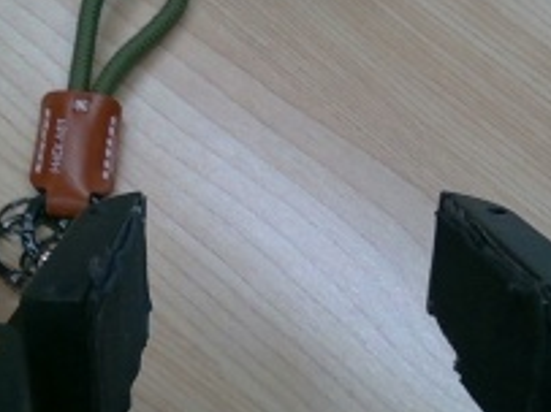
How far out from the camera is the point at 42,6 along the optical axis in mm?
207

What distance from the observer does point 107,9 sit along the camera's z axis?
208 millimetres

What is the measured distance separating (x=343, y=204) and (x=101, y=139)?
0.08 metres

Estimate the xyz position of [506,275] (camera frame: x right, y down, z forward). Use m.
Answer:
(0.030, 0.009, 0.080)

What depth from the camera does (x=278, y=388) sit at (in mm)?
178

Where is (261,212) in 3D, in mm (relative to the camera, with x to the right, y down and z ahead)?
(-5, 2, 192)

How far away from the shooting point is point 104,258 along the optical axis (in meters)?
0.08

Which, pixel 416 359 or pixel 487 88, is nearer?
pixel 416 359

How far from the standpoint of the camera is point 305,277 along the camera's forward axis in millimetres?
187

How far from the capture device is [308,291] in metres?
0.19

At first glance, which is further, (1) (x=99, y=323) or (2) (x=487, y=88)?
(2) (x=487, y=88)

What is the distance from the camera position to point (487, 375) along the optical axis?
0.08 m

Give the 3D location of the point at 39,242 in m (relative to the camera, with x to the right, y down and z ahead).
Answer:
(-0.073, 0.011, 0.178)

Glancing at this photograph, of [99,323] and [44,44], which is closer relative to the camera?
[99,323]

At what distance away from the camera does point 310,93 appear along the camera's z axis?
0.673ft

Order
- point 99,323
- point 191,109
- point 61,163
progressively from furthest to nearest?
point 191,109 → point 61,163 → point 99,323

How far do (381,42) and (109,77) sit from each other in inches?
3.78

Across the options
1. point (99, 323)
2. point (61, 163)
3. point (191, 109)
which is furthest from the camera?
point (191, 109)

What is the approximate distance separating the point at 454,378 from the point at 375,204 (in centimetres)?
5.9

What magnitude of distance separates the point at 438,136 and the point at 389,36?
0.135 ft

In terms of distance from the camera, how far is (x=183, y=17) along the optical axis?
0.21 meters

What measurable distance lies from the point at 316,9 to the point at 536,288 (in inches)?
6.42

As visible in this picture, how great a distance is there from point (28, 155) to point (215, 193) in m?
0.06
